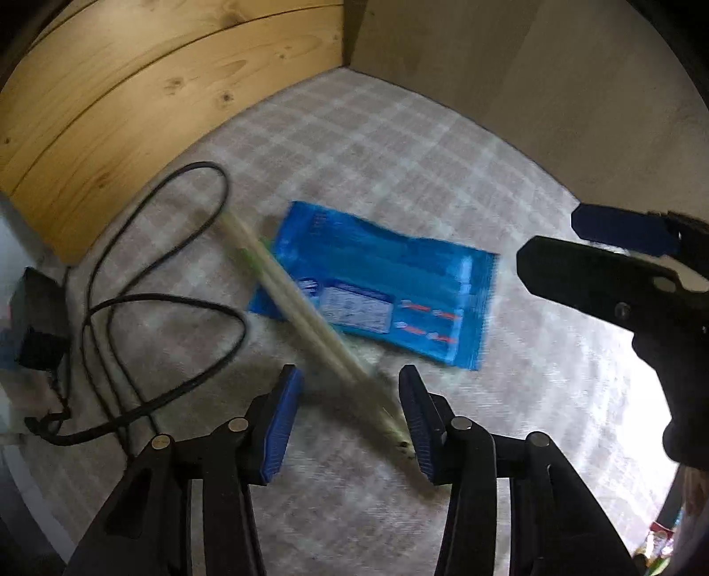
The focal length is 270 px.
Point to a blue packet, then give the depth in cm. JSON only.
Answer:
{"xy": [377, 288], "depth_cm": 13.4}

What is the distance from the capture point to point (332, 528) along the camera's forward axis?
0.093 metres

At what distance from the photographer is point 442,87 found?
218 mm

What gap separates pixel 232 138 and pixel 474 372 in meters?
0.230

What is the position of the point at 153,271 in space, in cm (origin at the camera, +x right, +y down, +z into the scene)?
(-11.7, -1.6, 12.9)

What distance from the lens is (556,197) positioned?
0.184 metres

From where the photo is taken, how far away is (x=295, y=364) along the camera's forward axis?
0.397 ft

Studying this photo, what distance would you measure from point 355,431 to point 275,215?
12.2cm

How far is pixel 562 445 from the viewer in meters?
0.110

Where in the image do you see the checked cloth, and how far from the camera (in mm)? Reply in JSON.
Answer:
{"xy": [399, 155], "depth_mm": 174}

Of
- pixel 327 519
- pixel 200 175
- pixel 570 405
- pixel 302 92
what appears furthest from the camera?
pixel 302 92

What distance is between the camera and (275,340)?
0.407 ft

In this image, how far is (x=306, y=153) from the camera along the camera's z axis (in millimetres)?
166

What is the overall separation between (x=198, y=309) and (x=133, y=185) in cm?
13.3

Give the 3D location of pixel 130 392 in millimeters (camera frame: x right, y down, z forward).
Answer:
(-120, 51, 104)

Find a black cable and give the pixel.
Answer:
(155,297)

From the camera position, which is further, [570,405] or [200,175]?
[200,175]

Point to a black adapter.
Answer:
(40, 319)

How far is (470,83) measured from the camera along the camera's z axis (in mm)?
197

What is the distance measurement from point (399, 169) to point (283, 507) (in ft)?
0.681

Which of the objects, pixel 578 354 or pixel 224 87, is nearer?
pixel 578 354
